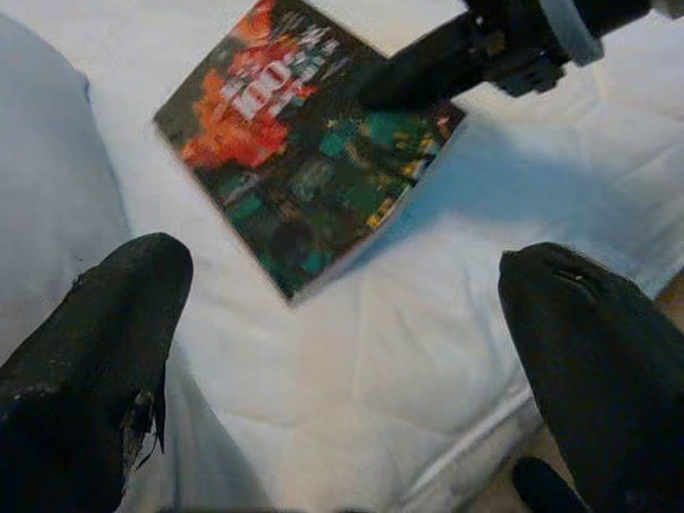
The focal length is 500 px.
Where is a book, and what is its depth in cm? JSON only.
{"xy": [308, 172], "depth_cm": 31.3}
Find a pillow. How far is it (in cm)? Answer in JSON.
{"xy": [13, 200], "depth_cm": 20.3}
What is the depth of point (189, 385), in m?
0.28
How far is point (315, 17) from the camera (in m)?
0.34
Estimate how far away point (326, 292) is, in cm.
30.2
